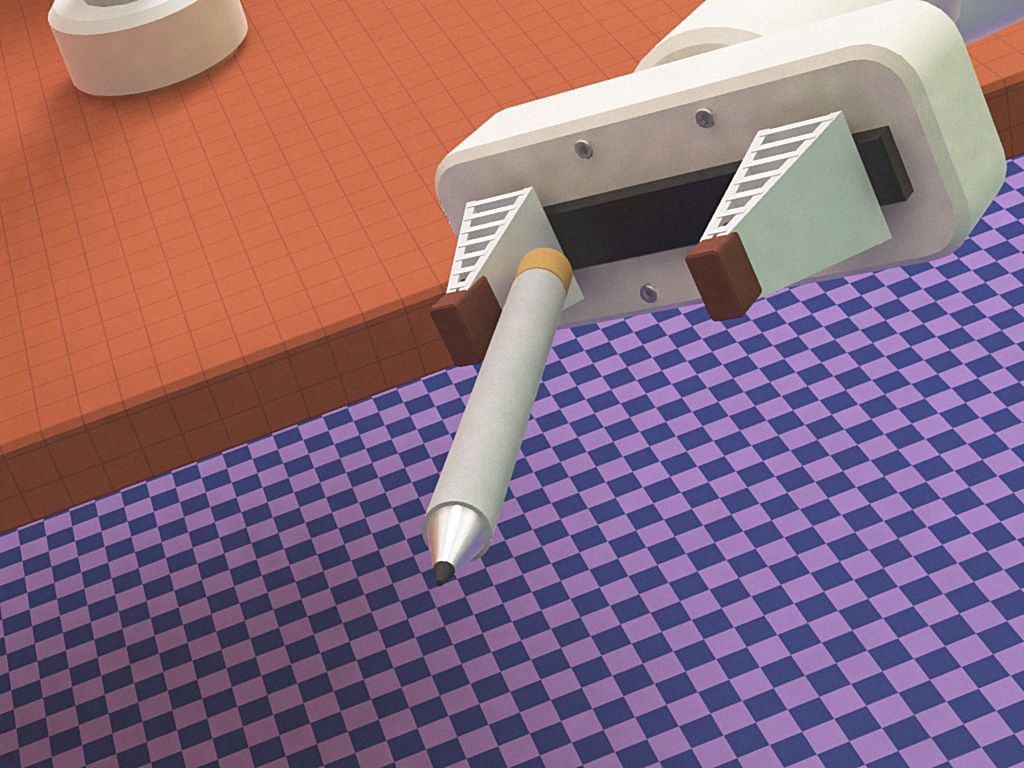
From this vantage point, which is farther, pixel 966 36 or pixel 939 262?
pixel 939 262

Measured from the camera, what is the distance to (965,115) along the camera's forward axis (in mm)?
424

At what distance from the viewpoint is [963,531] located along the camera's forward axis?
1.73 metres

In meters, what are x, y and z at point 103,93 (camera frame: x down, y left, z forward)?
(-0.116, 0.163, 0.779)

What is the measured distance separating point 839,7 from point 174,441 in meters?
0.25

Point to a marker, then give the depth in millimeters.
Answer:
(496, 416), 372 millimeters

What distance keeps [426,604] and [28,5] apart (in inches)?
39.84

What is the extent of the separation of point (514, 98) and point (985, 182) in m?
0.30

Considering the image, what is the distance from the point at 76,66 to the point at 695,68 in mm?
395

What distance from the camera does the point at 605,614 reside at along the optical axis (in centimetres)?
175.4

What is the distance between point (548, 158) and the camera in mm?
466

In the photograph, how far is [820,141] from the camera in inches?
16.14

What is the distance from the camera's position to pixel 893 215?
0.43m

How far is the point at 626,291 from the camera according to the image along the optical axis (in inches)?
18.71

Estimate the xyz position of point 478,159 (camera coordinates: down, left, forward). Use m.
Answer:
(-0.055, 0.008, 0.477)

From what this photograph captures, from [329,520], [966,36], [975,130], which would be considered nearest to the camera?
[975,130]

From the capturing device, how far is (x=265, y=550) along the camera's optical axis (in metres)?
1.95
